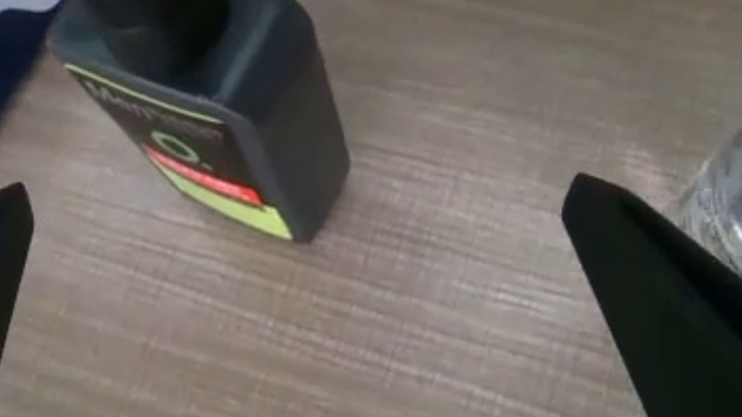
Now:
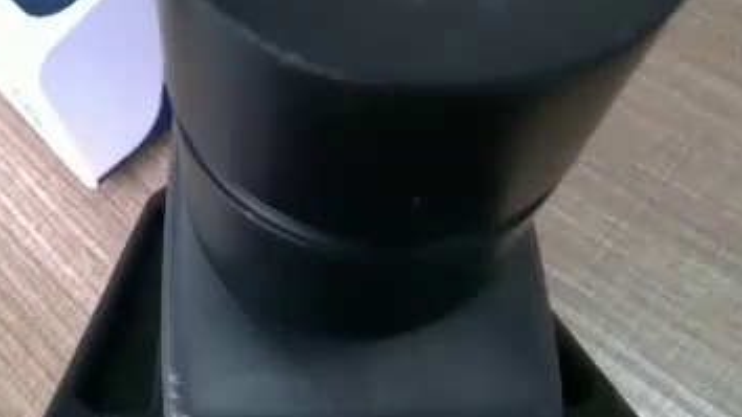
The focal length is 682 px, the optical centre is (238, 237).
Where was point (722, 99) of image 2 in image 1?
out of view
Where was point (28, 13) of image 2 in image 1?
out of view
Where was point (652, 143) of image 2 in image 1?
hidden
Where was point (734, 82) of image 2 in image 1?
out of view
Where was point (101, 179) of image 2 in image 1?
out of view
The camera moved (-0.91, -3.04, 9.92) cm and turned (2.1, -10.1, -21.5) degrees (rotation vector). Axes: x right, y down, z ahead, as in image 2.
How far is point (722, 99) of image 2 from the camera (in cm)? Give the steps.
In image 1: out of view, so can't triangulate
Estimated depth: about 17.1 cm
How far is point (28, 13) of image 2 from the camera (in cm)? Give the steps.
In image 1: out of view, so can't triangulate
Estimated depth: about 18.2 cm
